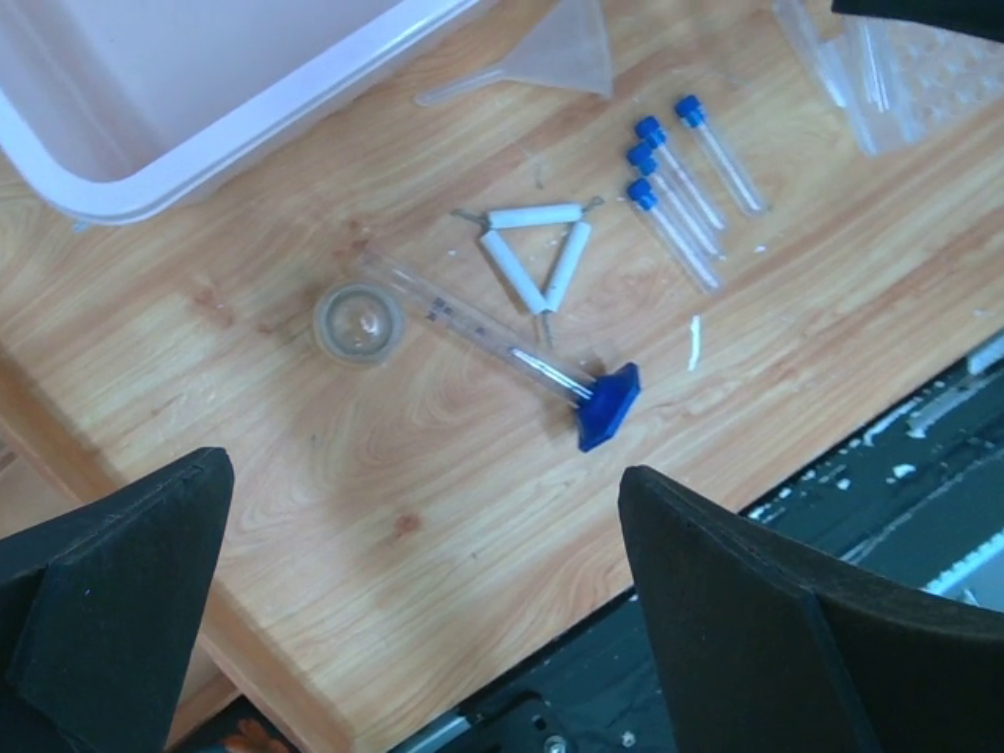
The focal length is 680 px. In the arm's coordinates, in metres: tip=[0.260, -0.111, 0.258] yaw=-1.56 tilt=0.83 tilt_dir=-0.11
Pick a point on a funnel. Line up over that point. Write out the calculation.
Funnel: pixel (557, 58)
Going straight down, the gripper lands at: (373, 392)
Offset right in the picture ≈ 0.097 m
Offset up in the picture ≈ 0.186 m
Picture right, in the arm's axes = (cos(yaw), sin(yaw)) = (cos(-1.56), sin(-1.56)) = (0.011, -1.000)
Picture up, in the arm's axes = (-sin(yaw), cos(yaw)) = (1.000, 0.011)
Move = offset right · picture right + offset up · picture up = 0.097 · (0.011, -1.000) + 0.186 · (1.000, 0.011) = (0.187, -0.095) m
Target = tip + move = (0.260, -0.111) + (0.187, -0.095) = (0.447, -0.206) m
Length of the move = √(0.187² + (-0.095)²) = 0.210 m
Lined up before the move (within 0.02 m)? 0.210 ≥ 0.02, so no
